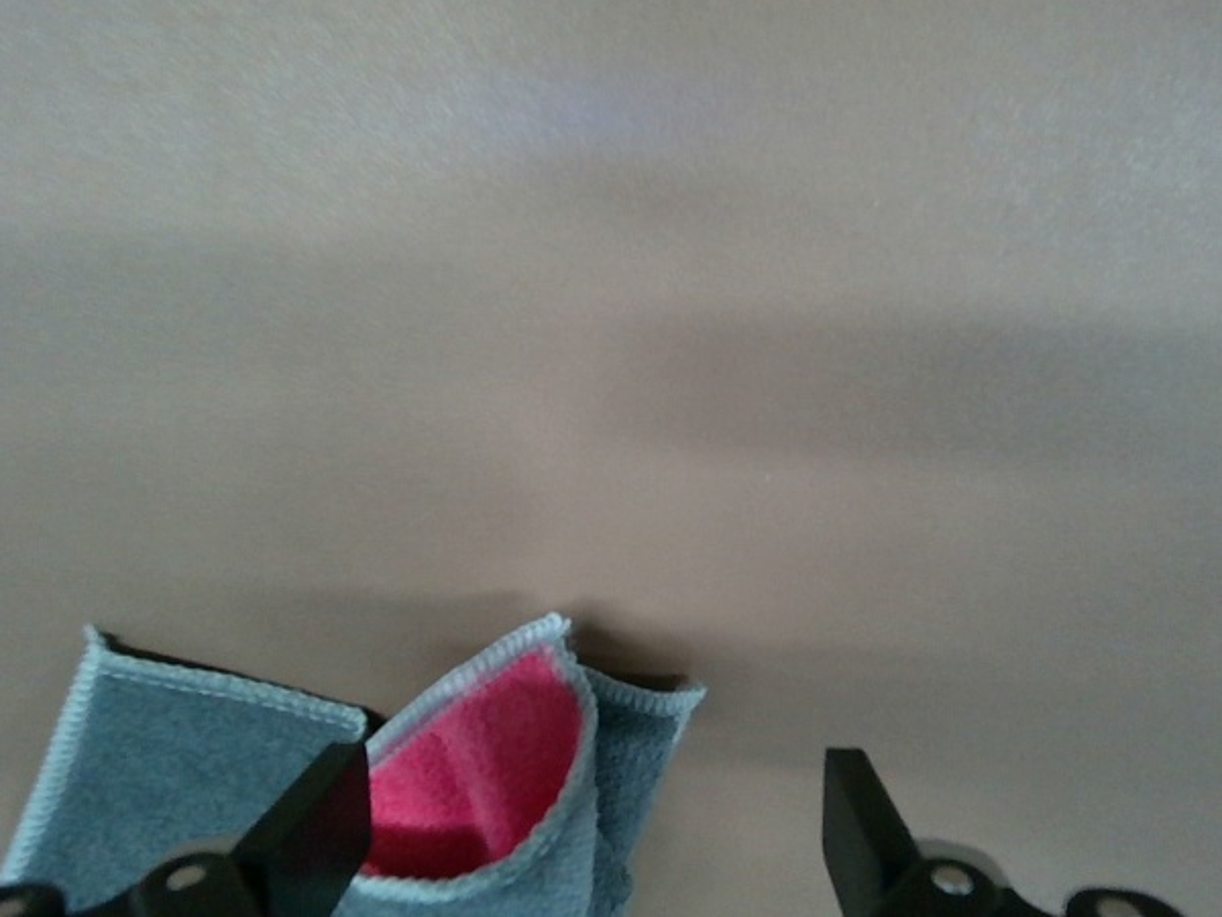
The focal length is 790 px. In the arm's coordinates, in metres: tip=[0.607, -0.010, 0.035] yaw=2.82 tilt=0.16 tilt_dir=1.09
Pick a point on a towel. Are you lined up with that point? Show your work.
Towel: at (518, 773)
Spot straight below the gripper: (614, 695)
Gap right in the image ≈ -0.019 m
Gap up in the image ≈ -0.003 m
Image right, in the arm's axes = (cos(yaw), sin(yaw)) = (cos(2.82), sin(2.82)) = (-0.949, 0.316)
Image up, in the arm's axes = (-sin(yaw), cos(yaw)) = (-0.316, -0.949)
Move = gap right × image right + gap up × image up = -0.019 × (-0.949, 0.316) + (-0.003) × (-0.316, -0.949) = (0.019, -0.003) m
New position = tip + move = (0.607, -0.010) + (0.019, -0.003) = (0.626, -0.013) m
Distance to move = √(0.019² + (-0.003)²) = 0.019 m
Lined up (within 0.02 m)? 0.019 < 0.02, so yes
